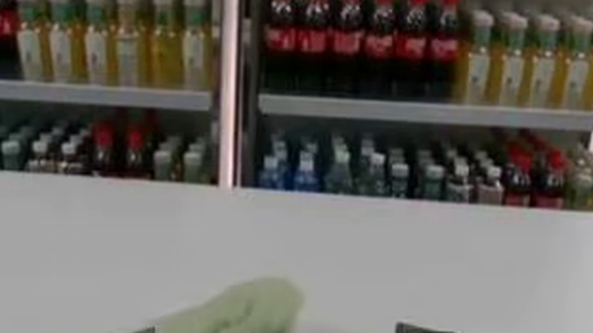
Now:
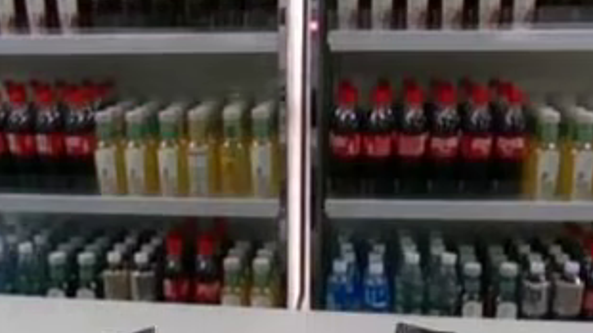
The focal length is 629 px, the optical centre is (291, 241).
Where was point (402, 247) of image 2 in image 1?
[333, 147]
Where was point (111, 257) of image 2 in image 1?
[37, 147]
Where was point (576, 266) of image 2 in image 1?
[498, 171]
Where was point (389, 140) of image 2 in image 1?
[324, 36]
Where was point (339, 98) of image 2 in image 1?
out of view
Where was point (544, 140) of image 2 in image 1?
[476, 44]
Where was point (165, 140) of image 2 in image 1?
[93, 25]
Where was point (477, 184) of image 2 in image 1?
[409, 86]
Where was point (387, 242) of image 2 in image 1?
[319, 141]
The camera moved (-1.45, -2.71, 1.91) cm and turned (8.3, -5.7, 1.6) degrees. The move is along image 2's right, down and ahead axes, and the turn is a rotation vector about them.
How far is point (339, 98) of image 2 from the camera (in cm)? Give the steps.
In image 1: out of view, so can't triangulate
Depth by eye ≈ 134.3 cm
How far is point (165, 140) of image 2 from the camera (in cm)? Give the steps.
In image 1: (93, 25)
Lens distortion: small
With the camera's turn undone = (93, 25) rotated by (-8.3, 5.7, -1.6) degrees = (162, 131)
Shift in y = 131 − 140 = -9 px, too small to triangulate
Depth by eye ≈ 139.8 cm
